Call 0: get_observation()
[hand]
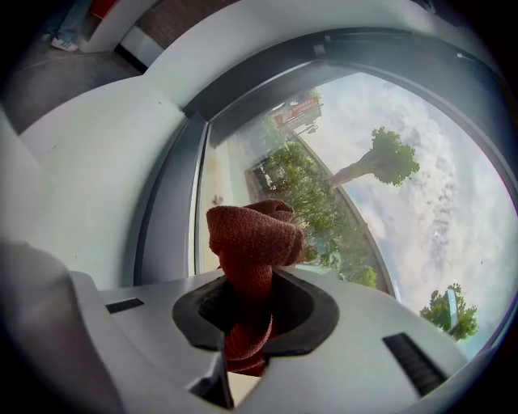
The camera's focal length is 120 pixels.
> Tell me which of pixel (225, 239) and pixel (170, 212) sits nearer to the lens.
Going with pixel (225, 239).
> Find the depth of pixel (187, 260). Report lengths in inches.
6.5 inches.
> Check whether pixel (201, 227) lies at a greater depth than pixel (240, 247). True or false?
True
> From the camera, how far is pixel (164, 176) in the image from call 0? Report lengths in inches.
Roughly 7.8 inches.
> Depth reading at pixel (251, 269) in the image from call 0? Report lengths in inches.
Looks like 3.0 inches.
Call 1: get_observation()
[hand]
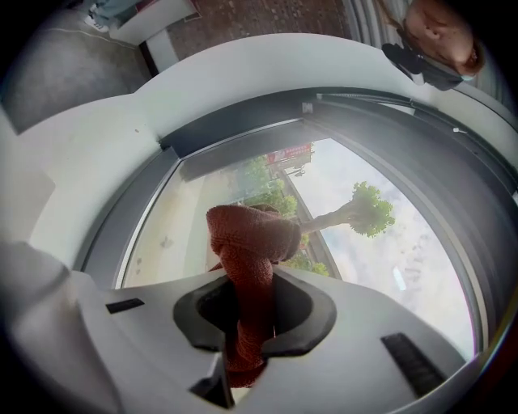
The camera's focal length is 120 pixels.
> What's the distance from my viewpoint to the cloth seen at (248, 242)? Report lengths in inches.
3.1 inches.
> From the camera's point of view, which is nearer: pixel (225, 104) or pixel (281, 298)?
The closer one is pixel (281, 298).
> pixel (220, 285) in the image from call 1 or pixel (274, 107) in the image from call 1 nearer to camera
Pretty sure it's pixel (220, 285) in the image from call 1.
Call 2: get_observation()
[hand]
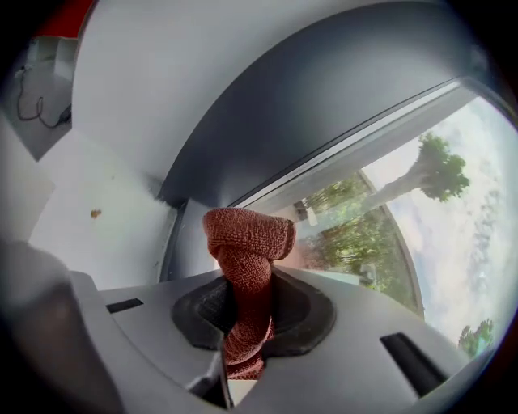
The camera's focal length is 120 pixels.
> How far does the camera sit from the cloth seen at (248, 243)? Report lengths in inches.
Roughly 3.2 inches from the viewpoint.
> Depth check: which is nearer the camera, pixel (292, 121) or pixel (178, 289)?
It looks like pixel (178, 289) is nearer.
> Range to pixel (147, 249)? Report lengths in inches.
Maybe 6.0 inches.
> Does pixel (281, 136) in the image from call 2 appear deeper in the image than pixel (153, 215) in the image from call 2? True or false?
False
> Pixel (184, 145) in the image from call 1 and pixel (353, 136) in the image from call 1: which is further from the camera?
The more distant is pixel (184, 145) in the image from call 1.
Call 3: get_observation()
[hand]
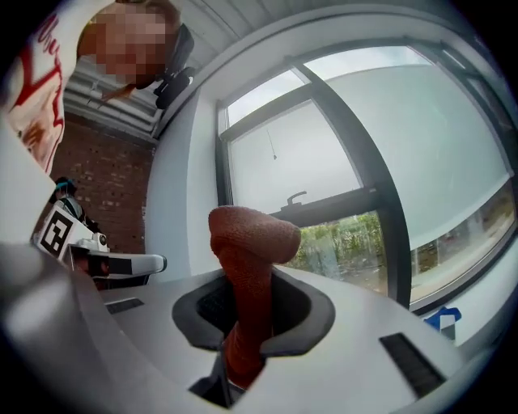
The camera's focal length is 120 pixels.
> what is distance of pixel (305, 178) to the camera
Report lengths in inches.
The depth is 28.2 inches.
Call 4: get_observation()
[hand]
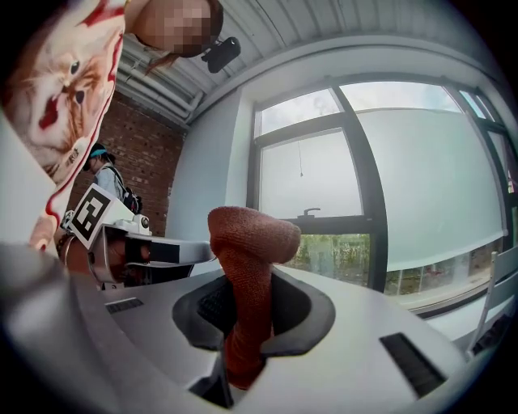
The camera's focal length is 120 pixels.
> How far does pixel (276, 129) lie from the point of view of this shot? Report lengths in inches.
Close to 43.6 inches.
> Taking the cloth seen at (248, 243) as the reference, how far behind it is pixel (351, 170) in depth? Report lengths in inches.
27.5 inches more distance.
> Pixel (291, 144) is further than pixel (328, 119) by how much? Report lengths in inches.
Pixel (291, 144) is farther by 9.6 inches.
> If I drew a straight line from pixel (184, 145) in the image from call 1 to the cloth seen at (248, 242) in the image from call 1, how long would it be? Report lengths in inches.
~22.4 inches
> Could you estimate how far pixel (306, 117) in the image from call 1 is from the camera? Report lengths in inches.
About 16.8 inches.
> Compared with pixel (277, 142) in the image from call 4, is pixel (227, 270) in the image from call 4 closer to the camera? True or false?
True
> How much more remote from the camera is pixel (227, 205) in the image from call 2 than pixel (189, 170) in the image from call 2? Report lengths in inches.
Estimated 2.3 inches.
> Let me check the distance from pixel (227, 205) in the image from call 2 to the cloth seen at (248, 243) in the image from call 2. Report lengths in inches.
roughly 5.8 inches
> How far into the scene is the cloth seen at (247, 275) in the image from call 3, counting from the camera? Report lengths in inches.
The depth is 3.0 inches.
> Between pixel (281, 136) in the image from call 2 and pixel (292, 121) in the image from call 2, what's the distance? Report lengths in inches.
About 0.8 inches.
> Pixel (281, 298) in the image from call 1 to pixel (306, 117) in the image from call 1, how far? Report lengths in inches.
22.9 inches
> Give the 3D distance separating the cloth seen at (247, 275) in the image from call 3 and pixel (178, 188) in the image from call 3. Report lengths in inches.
They're about 33.2 inches apart.
